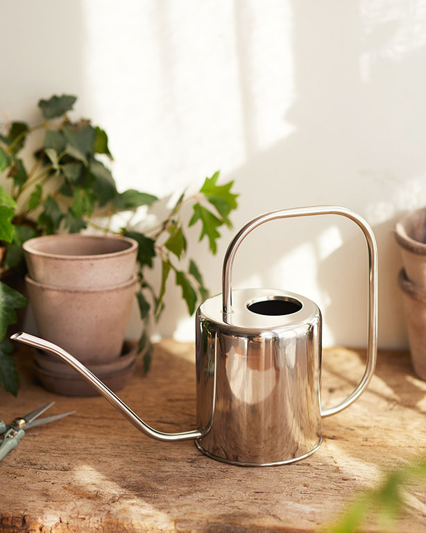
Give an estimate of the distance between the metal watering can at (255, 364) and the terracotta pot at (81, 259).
23.5 centimeters
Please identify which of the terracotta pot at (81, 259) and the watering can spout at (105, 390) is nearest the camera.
The watering can spout
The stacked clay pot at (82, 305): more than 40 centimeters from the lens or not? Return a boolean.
True
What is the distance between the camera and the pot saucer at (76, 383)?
92.3 centimeters
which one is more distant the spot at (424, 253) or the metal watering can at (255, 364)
The spot at (424, 253)
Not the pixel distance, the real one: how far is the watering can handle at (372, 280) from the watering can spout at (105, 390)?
28.3 centimeters
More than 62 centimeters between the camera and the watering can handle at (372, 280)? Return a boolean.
True
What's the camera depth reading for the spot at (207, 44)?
100.3 centimeters
